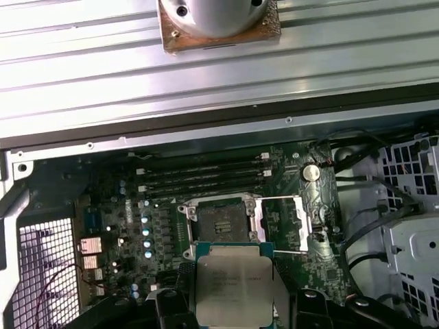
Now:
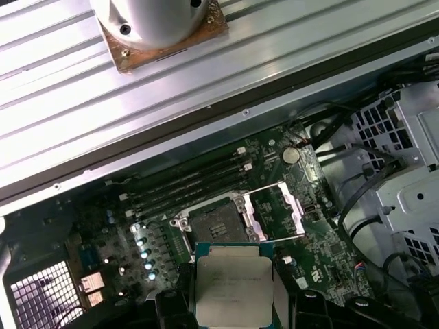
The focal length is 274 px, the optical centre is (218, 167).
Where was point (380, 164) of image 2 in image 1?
[396, 204]
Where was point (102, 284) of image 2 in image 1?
[99, 250]
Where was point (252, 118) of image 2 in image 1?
[290, 128]
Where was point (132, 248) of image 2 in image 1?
[135, 223]
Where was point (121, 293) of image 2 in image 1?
[114, 264]
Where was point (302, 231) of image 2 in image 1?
[305, 248]
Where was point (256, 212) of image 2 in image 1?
[264, 219]
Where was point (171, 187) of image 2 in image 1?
[187, 174]
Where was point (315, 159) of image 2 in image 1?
[334, 182]
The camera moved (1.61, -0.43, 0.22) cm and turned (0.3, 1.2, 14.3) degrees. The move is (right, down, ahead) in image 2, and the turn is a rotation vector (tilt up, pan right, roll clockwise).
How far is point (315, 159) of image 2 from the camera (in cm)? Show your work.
In image 1: (334, 182)
Lens distortion: small
With the camera's turn undone = (334, 182) rotated by (-0.3, -1.2, -14.3) degrees = (328, 155)
Disparity in x = 328 - 315 = 13 px
Pixels from centre = 328 - 218 = 110 px
Depth = (focal length * move right - pixels from centre * move ahead) / disparity = (274 * 1.61 - 110 * 0.22) / 13 = (441.14 - 24.2) / 13 = 416.94 / 13 = 32.1 cm
